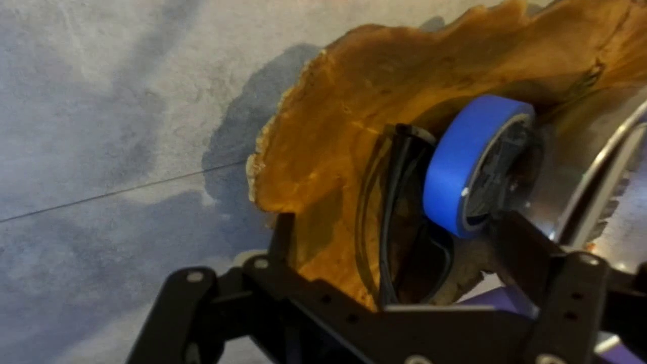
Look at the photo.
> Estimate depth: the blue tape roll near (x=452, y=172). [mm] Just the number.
216
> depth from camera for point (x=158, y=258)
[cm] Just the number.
25.4
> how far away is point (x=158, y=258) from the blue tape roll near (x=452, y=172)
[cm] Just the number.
20.0
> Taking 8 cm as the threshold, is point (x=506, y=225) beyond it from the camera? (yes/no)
yes
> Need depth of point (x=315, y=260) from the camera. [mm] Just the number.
245
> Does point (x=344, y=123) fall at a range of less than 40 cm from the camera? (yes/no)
yes
